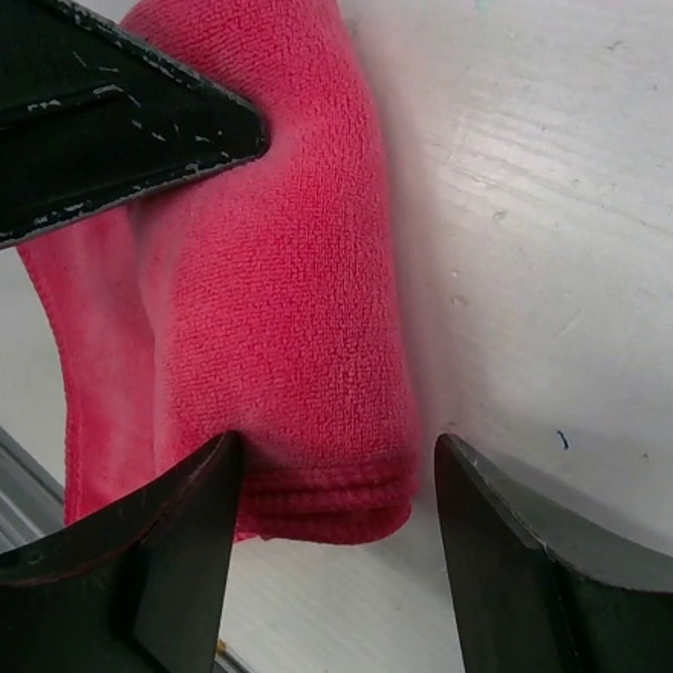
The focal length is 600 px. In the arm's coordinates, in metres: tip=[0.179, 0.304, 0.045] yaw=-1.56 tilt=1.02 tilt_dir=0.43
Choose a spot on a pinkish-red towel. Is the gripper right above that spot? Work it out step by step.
Pinkish-red towel: at (219, 305)
Spot straight below the gripper: (337, 449)
Offset right in the image ~ -0.023 m
Offset up in the image ~ 0.035 m
Image right, in the arm's axes = (cos(yaw), sin(yaw)) = (cos(-1.56), sin(-1.56)) = (0.011, -1.000)
Image up, in the arm's axes = (-sin(yaw), cos(yaw)) = (1.000, 0.011)
Move = offset right * image right + offset up * image up = -0.023 * (0.011, -1.000) + 0.035 * (1.000, 0.011) = (0.035, 0.023) m
New position = tip + move = (0.179, 0.304) + (0.035, 0.023) = (0.214, 0.327) m
Distance to move = sqrt(0.035**2 + 0.023**2) = 0.042 m
Lined up (within 0.02 m)? 0.042 >= 0.02, so no
